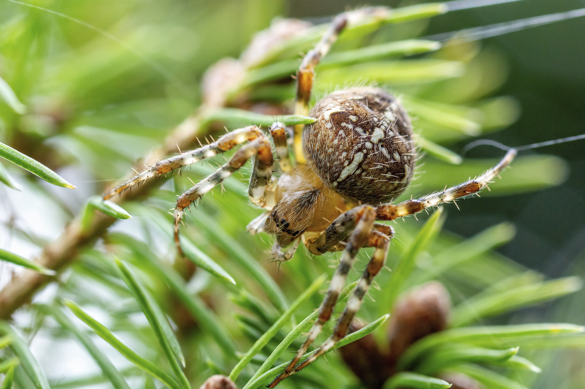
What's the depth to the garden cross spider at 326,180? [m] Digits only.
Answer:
0.040
